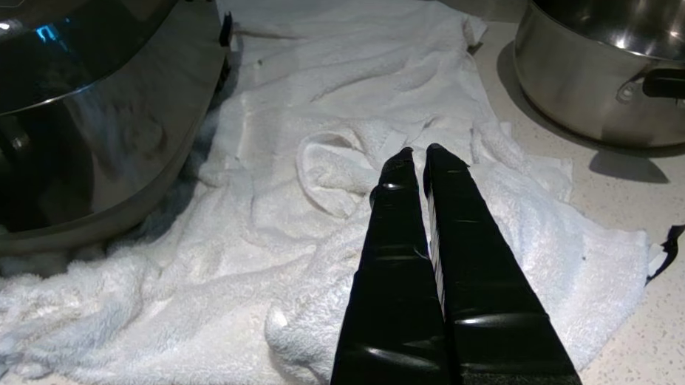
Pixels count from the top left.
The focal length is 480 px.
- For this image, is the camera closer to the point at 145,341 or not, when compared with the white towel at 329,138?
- Yes.
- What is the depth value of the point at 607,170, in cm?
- 44.7 centimeters.
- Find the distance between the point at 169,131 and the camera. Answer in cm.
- 36.5 centimeters.
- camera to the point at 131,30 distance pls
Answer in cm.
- 31.0 centimeters.
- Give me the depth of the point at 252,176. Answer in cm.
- 44.2 centimeters.
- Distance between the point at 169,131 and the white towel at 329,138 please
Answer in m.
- 0.148 meters.
